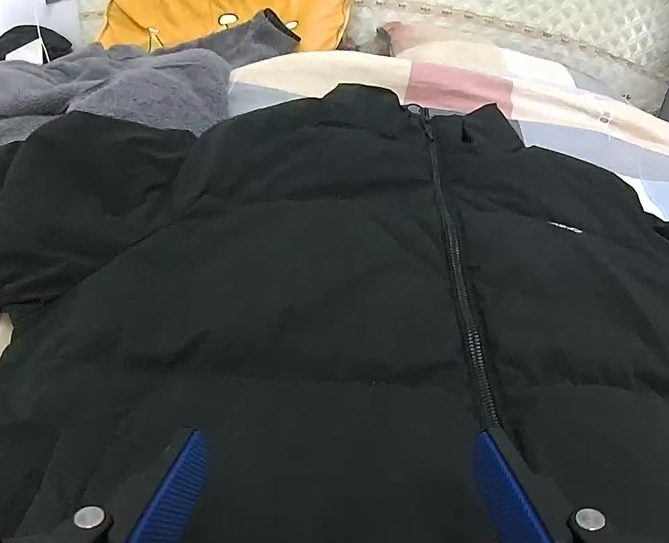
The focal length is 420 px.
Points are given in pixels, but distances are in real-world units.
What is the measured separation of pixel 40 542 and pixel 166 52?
0.855 m

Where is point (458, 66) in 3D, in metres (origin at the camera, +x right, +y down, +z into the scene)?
(0.232, -0.396, 0.719)

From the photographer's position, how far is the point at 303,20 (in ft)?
2.572

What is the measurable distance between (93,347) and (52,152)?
0.189 metres

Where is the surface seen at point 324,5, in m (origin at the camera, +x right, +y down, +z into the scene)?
(-0.023, -0.579, 0.788)

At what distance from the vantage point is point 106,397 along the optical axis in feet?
0.590

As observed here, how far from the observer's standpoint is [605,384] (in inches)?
7.15

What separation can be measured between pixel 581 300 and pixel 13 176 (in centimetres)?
43.6

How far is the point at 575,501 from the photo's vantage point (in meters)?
0.129

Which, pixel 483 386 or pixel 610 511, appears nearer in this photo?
pixel 610 511

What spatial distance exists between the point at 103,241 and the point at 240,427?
18.2 centimetres

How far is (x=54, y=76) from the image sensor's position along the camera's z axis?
54.6 cm

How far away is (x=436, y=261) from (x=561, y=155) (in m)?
0.248

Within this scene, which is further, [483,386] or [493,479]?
[483,386]

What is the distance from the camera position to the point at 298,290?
23.6 cm

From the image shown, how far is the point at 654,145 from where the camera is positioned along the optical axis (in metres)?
0.633

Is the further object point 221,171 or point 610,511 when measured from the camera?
point 221,171

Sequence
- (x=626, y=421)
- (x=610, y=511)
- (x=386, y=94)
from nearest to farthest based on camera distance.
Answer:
(x=610, y=511) < (x=626, y=421) < (x=386, y=94)

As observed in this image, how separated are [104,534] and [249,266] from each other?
198 millimetres

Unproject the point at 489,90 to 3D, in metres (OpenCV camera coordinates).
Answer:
(0.257, -0.311, 0.639)

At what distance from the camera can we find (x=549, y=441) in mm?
155

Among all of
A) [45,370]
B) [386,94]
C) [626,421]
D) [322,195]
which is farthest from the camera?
[386,94]

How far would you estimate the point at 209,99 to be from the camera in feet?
1.553
